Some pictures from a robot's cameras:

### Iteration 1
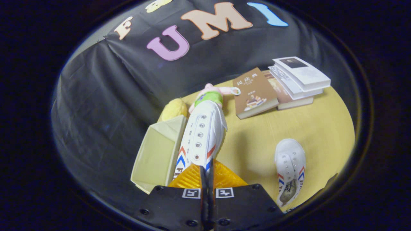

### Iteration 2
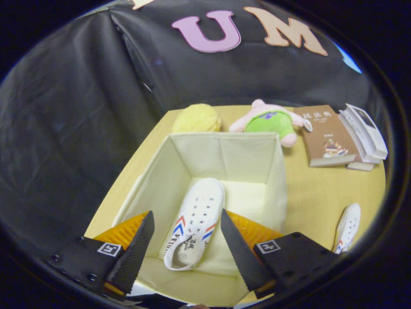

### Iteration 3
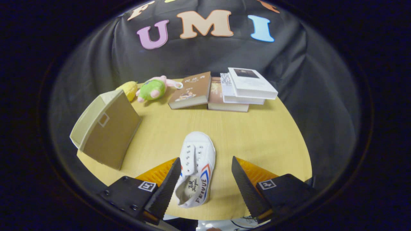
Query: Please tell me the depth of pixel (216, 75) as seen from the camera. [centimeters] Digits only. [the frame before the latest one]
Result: 64.6
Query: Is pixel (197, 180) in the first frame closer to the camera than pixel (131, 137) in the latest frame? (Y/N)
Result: Y
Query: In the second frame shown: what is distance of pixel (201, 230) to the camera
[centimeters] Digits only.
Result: 21.5
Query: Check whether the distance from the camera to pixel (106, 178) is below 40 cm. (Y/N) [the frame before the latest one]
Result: N
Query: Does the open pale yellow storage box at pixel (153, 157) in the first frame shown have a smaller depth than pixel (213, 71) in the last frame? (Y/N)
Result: Y
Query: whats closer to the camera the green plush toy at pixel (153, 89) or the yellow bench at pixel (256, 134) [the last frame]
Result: yellow bench
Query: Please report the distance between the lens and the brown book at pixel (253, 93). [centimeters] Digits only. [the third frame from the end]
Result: 37.8
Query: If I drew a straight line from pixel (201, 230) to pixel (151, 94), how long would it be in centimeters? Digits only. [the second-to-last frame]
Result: 89.3
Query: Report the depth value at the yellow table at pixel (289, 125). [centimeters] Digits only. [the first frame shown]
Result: 28.0
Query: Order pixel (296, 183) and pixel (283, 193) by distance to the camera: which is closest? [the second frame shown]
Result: pixel (283, 193)
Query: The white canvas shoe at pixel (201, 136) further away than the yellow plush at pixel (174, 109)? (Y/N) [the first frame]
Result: N
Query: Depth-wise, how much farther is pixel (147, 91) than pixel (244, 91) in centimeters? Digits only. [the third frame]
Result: 6.4
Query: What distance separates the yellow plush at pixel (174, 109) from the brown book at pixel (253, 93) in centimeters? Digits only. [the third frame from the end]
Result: 40.9
